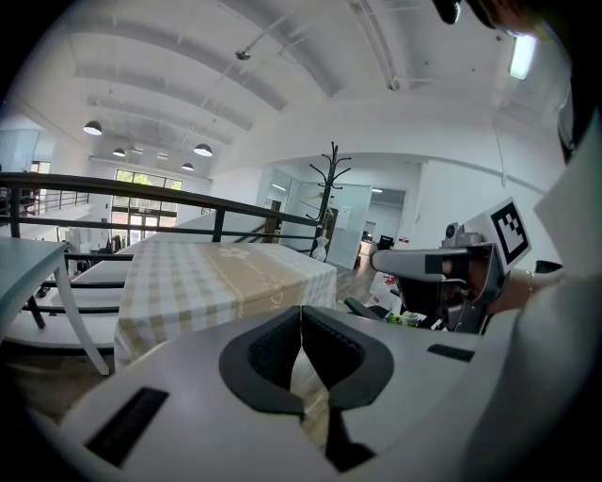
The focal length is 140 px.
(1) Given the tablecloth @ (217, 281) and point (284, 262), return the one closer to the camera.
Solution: tablecloth @ (217, 281)
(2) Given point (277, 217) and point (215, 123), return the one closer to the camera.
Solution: point (277, 217)
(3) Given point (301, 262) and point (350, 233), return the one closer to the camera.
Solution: point (301, 262)
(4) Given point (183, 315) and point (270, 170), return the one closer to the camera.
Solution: point (183, 315)
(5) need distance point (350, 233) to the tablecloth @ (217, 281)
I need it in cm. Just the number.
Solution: 378.4
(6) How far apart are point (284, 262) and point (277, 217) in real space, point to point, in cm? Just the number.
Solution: 57.2
